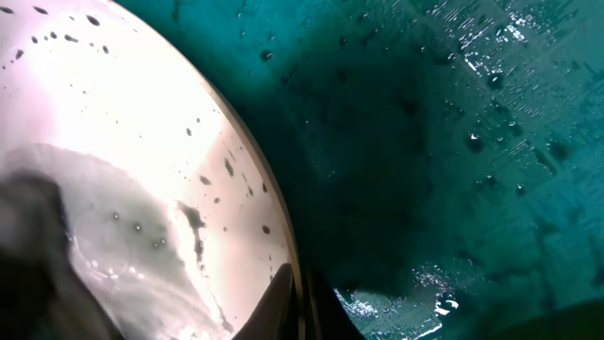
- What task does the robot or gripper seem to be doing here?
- Probably washing a dish
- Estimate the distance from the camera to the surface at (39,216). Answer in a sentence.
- Measured from the camera, the surface at (39,216) is 123 mm away.
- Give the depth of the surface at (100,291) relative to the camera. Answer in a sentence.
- The camera depth at the surface at (100,291) is 123 mm.
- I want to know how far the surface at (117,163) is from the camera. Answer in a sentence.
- The surface at (117,163) sits 106 mm from the camera.
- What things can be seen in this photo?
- A white plate with dark specks, a wet teal surface with water droplets, dark gripper tips and a blurry dark shape at the left.
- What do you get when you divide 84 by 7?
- Dividing 84 by 7 gives 12.
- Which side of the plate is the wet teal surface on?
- The right side
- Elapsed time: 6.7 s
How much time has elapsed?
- 6.7 seconds
